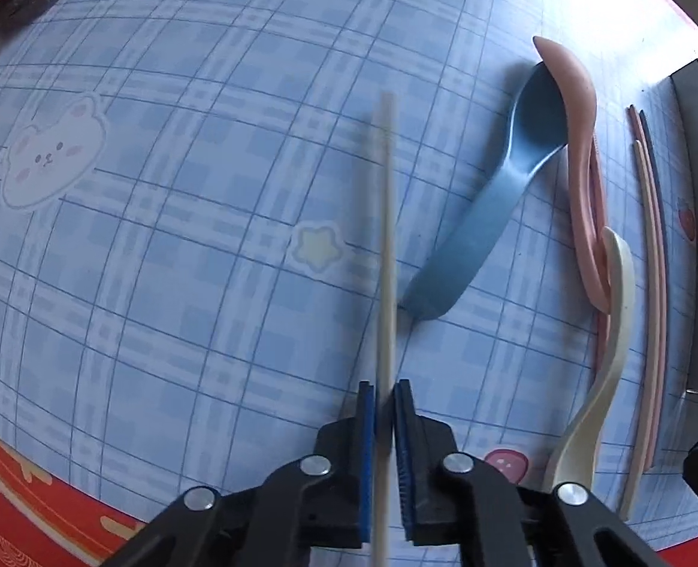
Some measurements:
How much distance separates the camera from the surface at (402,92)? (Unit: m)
0.139 meters
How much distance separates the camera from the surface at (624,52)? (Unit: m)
0.172 meters
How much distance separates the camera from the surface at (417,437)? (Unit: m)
0.087 meters
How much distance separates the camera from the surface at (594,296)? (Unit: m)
0.136 meters
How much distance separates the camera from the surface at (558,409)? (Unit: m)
0.133 meters
